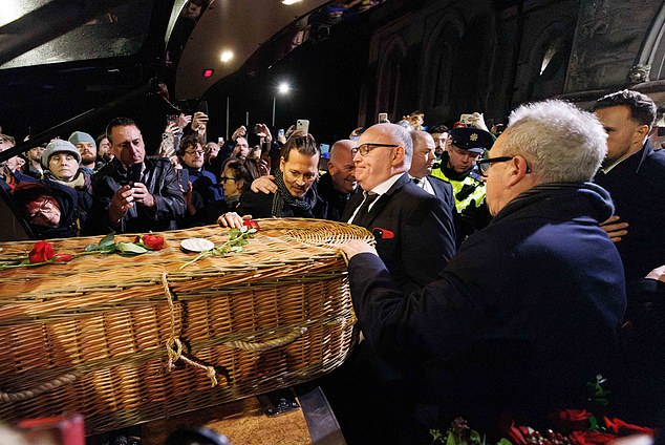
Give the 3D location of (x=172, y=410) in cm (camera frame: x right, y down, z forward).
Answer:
(-46, 54, 103)

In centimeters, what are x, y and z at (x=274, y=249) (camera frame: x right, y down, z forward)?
(-20, 9, 122)

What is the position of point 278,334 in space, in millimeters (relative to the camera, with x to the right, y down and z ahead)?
(-166, 344, 1101)

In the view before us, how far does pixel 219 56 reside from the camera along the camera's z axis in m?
2.13

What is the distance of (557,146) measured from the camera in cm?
103

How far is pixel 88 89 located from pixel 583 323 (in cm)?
297

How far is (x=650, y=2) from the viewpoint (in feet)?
23.3

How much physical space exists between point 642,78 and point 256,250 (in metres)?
9.30

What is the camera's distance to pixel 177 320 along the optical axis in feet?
3.15

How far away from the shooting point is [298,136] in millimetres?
2352

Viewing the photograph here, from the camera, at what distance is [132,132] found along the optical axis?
234 cm

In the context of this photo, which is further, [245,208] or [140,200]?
[245,208]

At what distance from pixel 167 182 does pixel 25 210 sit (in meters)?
0.84

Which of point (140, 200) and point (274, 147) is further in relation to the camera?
point (274, 147)

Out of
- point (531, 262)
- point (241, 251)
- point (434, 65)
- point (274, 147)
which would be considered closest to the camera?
point (531, 262)

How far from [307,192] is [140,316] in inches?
71.6

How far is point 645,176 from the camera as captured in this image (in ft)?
7.02

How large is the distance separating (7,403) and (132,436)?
14.4 inches

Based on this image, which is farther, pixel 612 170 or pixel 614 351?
pixel 612 170

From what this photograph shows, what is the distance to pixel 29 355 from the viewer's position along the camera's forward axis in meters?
0.84

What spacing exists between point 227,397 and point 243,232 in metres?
0.62

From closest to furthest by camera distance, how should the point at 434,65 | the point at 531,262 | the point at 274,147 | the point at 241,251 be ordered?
the point at 531,262
the point at 241,251
the point at 274,147
the point at 434,65

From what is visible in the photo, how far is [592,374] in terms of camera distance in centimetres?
104
